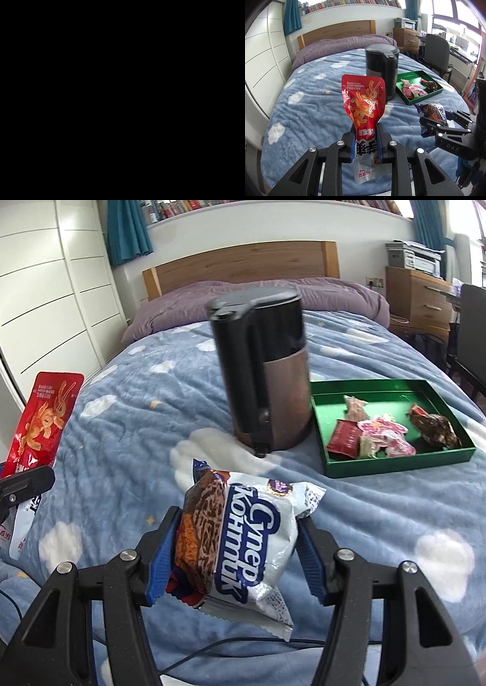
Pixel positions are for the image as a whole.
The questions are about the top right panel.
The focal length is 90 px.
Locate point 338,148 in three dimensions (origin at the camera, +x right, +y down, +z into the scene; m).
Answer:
(-0.024, 0.039, 0.070)

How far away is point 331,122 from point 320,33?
1.75m

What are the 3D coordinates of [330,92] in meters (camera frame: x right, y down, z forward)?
(-0.191, -0.050, 0.475)

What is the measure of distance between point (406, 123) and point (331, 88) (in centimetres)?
42.1

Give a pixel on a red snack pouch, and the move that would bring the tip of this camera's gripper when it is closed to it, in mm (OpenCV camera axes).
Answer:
(364, 99), offset (-2, -37, -11)

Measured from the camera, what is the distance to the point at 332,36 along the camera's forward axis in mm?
1340

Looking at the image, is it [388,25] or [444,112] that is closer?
[444,112]

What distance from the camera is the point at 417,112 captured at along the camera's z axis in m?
0.35

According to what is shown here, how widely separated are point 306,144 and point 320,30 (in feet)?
6.02

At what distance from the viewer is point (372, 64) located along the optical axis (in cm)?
30.7

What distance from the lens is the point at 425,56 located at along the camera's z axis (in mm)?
1026

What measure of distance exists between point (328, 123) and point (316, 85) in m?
0.34

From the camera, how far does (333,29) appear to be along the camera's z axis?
124.3cm

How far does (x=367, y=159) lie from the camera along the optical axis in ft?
0.31

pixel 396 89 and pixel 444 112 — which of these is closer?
pixel 444 112

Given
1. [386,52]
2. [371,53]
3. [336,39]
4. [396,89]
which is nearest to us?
[386,52]

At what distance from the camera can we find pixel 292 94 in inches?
20.23

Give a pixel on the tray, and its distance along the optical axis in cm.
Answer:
[414,77], 54.9 cm

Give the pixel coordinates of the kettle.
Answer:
(382,68)

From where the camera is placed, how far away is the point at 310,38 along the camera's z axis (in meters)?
1.20
